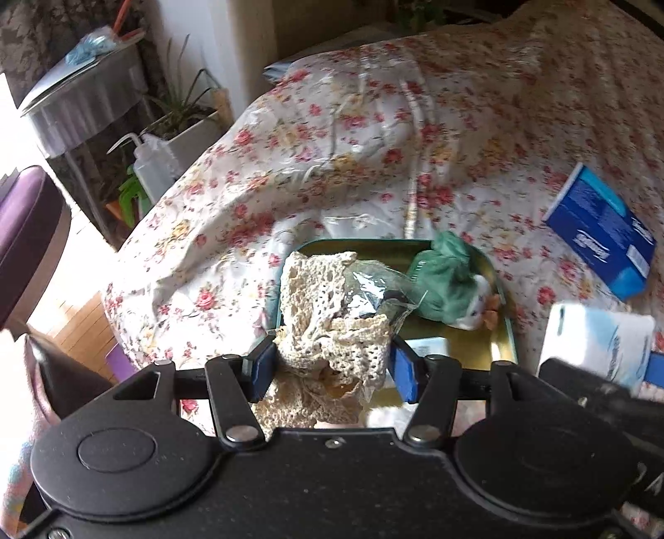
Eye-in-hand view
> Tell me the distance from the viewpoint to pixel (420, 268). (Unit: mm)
240 mm
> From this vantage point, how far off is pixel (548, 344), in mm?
115 mm
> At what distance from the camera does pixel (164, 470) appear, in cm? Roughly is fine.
4 cm
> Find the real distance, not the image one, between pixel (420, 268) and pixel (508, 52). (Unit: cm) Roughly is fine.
58 cm
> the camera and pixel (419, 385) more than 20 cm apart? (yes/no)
no
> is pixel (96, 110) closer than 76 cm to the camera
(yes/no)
yes
